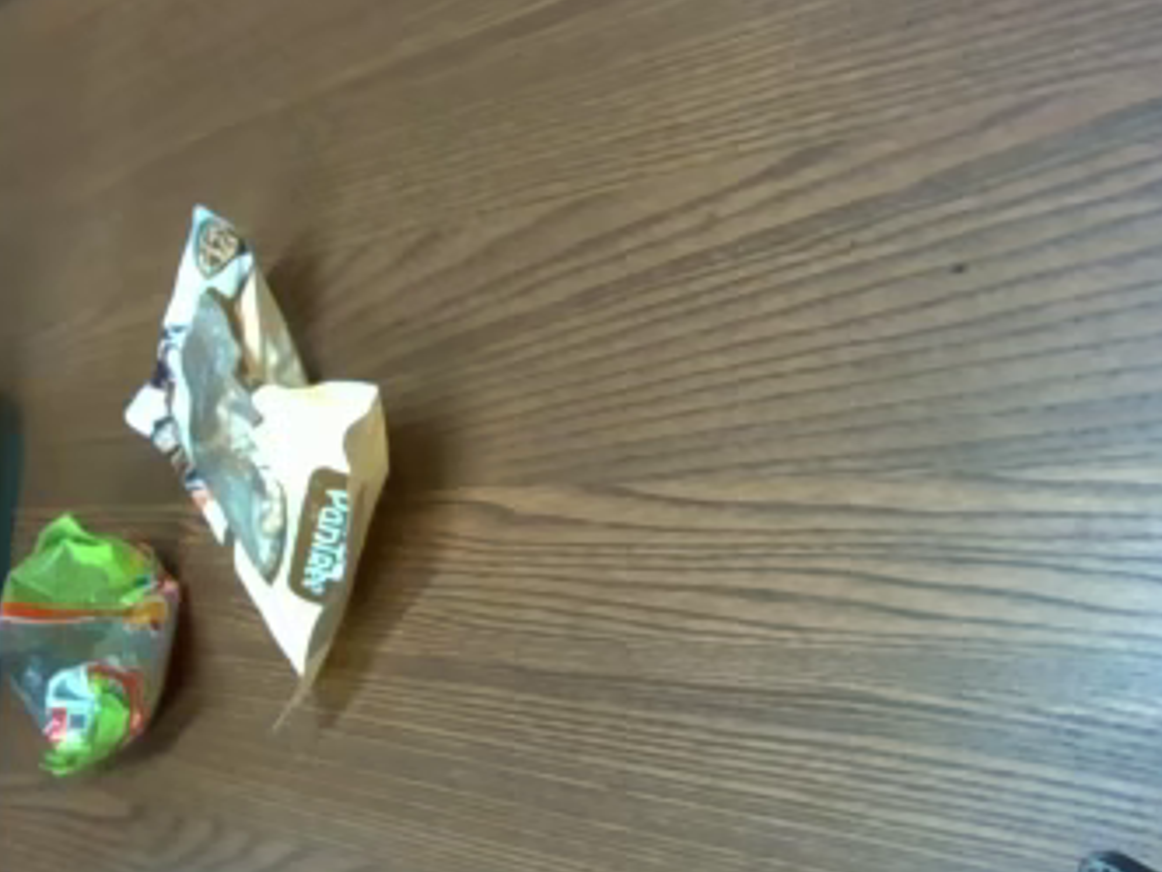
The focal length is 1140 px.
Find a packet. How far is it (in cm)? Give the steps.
Pixel: (89, 597)
Edge pixels: (56, 771), (101, 537)
Apparent size = √((101 − 56)² + (771 − 537)²) = 238 px
Physical size ≈ 12.0 cm
Distance = focal length × physical size / apparent size = 1140 × 12.0 / 238 = 57.5 cm
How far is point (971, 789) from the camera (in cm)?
34.5
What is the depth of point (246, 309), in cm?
53.4
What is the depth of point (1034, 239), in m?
0.353
